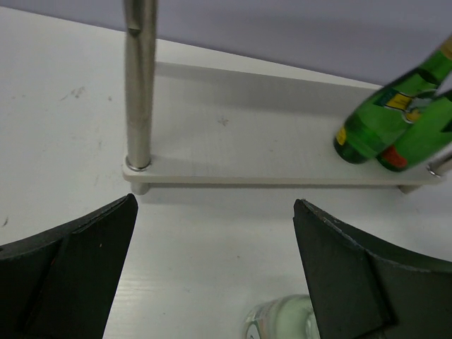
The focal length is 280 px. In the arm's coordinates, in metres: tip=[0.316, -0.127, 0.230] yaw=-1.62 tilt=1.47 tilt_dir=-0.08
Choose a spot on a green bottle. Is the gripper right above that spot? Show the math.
Green bottle: at (390, 111)
Going straight down, the gripper lands at: (170, 284)
Offset right in the picture ~ 0.219 m
Offset up in the picture ~ 0.173 m
Picture right, in the arm's axes = (cos(yaw), sin(yaw)) = (cos(-1.62), sin(-1.62)) = (-0.049, -0.999)
Picture up, in the arm's axes = (-sin(yaw), cos(yaw)) = (0.999, -0.049)
Move = offset right * picture right + offset up * picture up = 0.219 * (-0.049, -0.999) + 0.173 * (0.999, -0.049) = (0.162, -0.227) m
New position = tip + move = (0.316, -0.127) + (0.162, -0.227) = (0.478, -0.354) m
Length of the move = sqrt(0.162**2 + (-0.227)**2) = 0.279 m
Lined up (within 0.02 m)? 0.279 >= 0.02, so no
